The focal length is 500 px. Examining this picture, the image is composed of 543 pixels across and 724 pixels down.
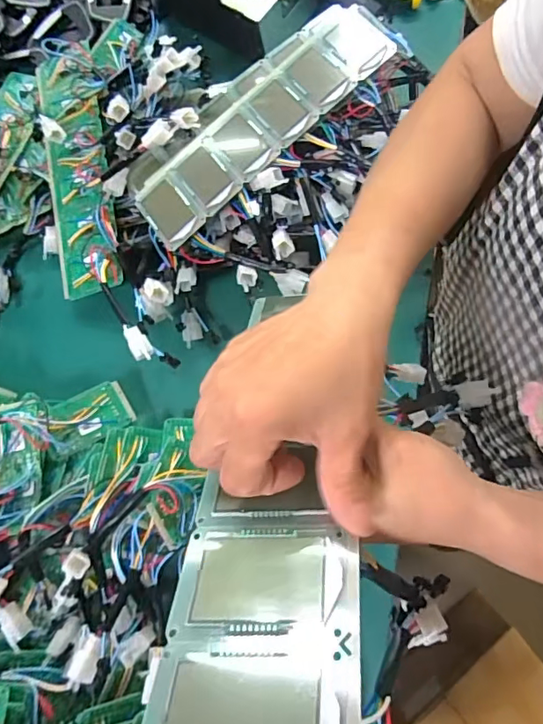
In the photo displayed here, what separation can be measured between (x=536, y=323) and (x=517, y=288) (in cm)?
2.7

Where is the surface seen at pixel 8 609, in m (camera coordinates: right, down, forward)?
(-0.219, 0.205, 0.498)

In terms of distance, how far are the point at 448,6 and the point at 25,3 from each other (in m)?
0.57

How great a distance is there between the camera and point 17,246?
24.76 inches

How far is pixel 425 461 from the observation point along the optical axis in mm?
251

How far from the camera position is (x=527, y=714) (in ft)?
3.13

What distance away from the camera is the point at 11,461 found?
0.51 metres

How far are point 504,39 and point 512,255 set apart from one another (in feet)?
0.41

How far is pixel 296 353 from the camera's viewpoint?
0.23 m

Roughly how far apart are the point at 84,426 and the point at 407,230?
0.40 metres

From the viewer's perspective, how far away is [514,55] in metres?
0.25

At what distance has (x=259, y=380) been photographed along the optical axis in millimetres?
226

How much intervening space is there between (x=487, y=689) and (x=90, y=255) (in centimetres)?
101.8

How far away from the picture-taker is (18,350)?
60.6 centimetres

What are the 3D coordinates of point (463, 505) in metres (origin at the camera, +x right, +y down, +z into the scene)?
(0.097, 0.068, 0.245)

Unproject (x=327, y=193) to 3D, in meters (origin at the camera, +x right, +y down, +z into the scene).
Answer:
(0.060, -0.172, 0.476)

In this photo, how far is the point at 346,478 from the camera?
23.8cm
